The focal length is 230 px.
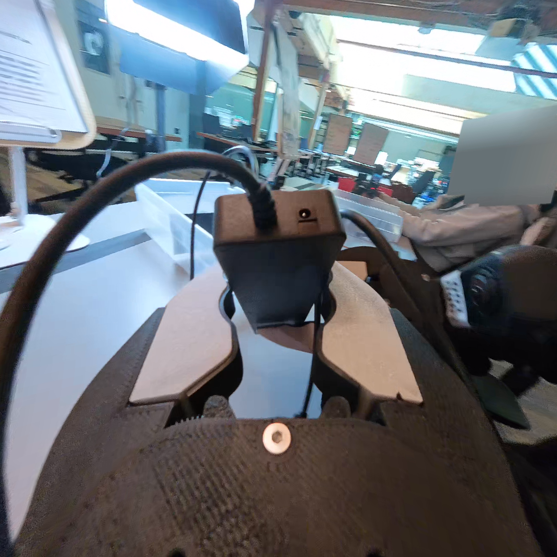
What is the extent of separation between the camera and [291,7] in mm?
4043

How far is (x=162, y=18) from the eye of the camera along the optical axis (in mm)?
345

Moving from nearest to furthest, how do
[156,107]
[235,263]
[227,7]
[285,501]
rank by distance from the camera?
[285,501], [235,263], [227,7], [156,107]

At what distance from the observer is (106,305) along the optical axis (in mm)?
293

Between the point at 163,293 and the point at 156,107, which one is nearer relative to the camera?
the point at 163,293

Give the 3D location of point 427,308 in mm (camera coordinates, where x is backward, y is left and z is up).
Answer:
(-96, -61, -12)

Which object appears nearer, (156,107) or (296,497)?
(296,497)

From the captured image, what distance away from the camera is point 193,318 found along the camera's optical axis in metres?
0.09

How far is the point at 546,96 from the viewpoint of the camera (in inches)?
174.43

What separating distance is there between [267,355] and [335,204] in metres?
0.23

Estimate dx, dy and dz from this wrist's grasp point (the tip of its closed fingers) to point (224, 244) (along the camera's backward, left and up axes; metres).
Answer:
(0.068, 0.018, 0.002)

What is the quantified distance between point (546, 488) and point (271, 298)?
0.999 ft

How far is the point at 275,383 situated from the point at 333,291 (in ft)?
0.62

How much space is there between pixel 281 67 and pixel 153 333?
1.19m

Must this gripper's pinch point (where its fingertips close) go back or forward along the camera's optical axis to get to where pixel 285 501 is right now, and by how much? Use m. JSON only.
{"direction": "back", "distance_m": 0.103}

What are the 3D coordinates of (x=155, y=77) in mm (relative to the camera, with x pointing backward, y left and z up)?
(-576, 302, 496)

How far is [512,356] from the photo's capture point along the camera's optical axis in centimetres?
29.5

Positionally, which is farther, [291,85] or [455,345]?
[291,85]

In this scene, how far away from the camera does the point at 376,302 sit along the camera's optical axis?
94 mm

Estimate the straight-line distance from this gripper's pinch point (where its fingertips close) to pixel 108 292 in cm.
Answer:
28.3

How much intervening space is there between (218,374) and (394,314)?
0.220ft

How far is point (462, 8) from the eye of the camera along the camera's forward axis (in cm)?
337.5

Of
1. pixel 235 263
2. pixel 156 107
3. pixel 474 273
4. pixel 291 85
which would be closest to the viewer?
pixel 235 263

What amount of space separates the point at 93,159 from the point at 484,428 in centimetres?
250.4

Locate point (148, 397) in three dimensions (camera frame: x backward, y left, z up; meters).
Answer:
(-0.061, 0.034, -0.031)

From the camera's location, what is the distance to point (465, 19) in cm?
344.7

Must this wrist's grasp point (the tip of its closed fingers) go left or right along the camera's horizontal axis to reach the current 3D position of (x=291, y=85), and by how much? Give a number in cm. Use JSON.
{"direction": "right", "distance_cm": 5.6}
